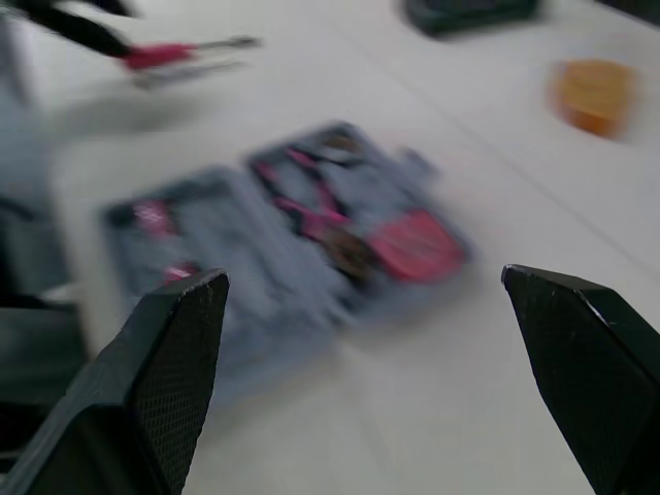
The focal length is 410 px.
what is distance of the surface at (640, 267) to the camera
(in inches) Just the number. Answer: 12.5
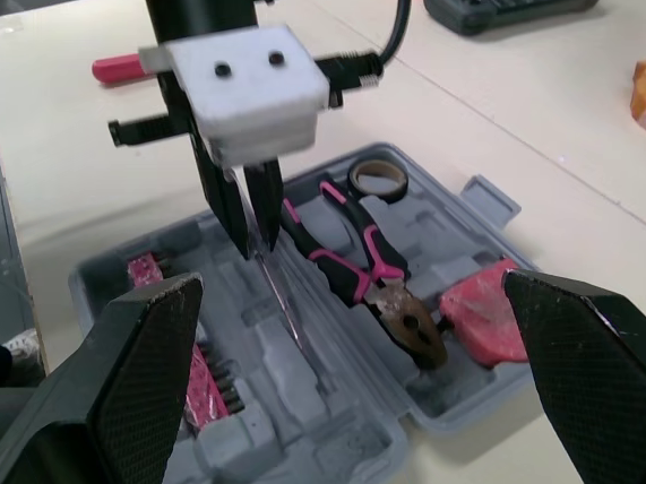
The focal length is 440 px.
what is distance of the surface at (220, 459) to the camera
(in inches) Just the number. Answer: 8.0
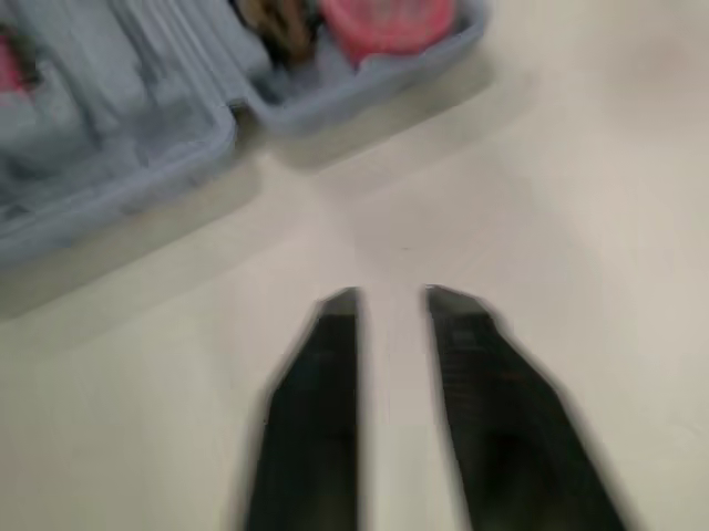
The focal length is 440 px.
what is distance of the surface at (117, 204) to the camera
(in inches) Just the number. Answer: 6.5
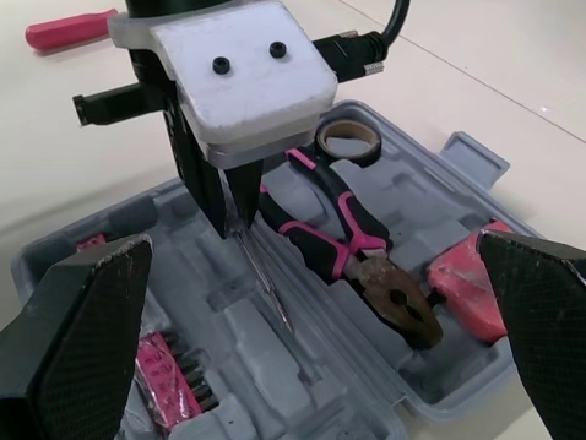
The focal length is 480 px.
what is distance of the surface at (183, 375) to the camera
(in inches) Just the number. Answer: 8.8
